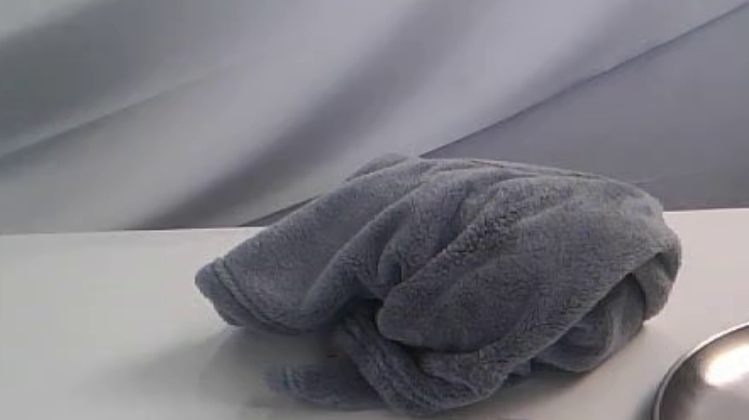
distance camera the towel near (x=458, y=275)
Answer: 41.7 centimetres.
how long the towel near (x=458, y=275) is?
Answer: 23.9 centimetres.
